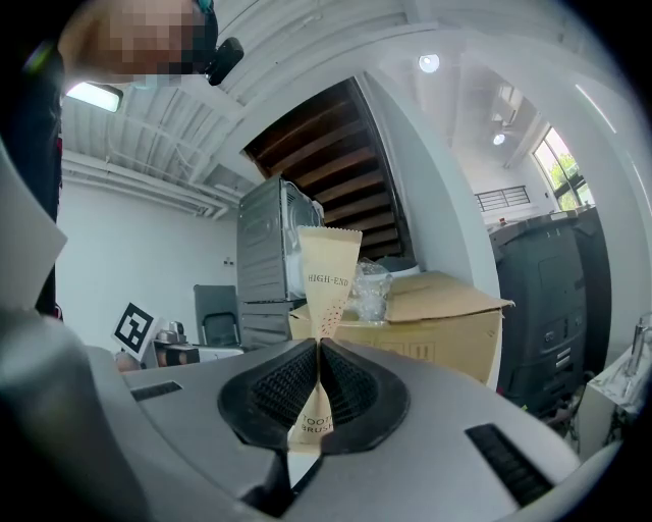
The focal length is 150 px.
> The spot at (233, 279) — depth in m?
2.300 m
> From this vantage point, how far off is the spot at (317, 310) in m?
0.104 m
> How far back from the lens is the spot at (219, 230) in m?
2.237 m
